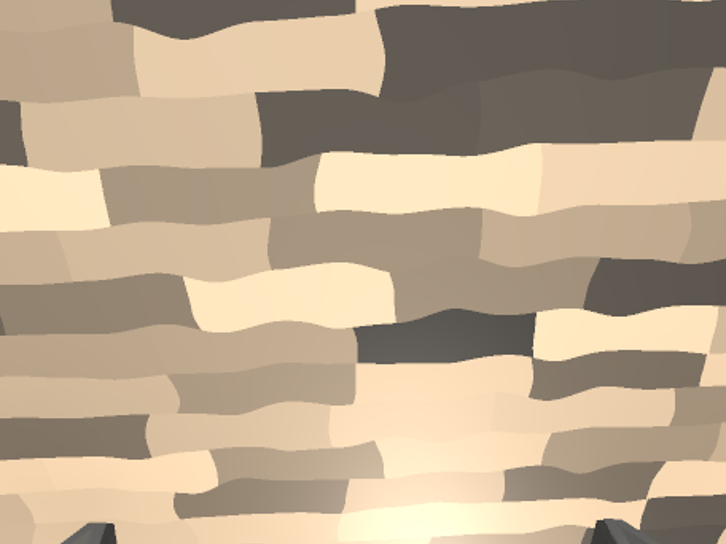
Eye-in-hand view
**Say which is nearer to the lens: the spot at column 499, row 522 or the spot at column 381, row 376.**
The spot at column 381, row 376.

**How far away from the viewer does the spot at column 636, row 282 sit?**
Roughly 12.0 centimeters.

**How far from the camera would you say the spot at column 422, row 414 is?**
Roughly 13.1 centimeters.

**Which sits in front relative to the camera, the spot at column 612, row 80 or the spot at column 452, row 452?**
The spot at column 612, row 80.

**How far from the camera would you say the spot at column 123, row 447 is?**
Roughly 12.9 centimeters.

